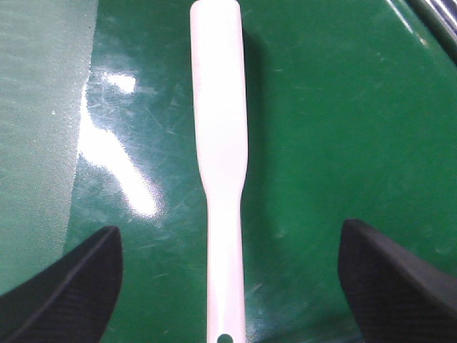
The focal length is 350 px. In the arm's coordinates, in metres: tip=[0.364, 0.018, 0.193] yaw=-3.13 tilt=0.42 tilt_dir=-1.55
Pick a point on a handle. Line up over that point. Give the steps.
Handle: pixel (216, 37)
Going straight down, the gripper lands at: (226, 212)
Gap right in the picture ≈ -0.010 m
Gap up in the picture ≈ 0.130 m
Picture right, in the arm's axes = (cos(yaw), sin(yaw)) = (cos(-3.13), sin(-3.13)) = (-1.000, -0.012)
Picture up, in the arm's axes = (-sin(yaw), cos(yaw)) = (0.012, -1.000)
Move = gap right × picture right + gap up × picture up = -0.010 × (-1.000, -0.012) + 0.130 × (0.012, -1.000) = (0.012, -0.130) m
New position = tip + move = (0.364, 0.018) + (0.012, -0.130) = (0.376, -0.112) m
Distance to move = √(0.012² + (-0.130)²) = 0.131 m
Lined up before moving (within 0.02 m)? 0.131 ≥ 0.02, so no
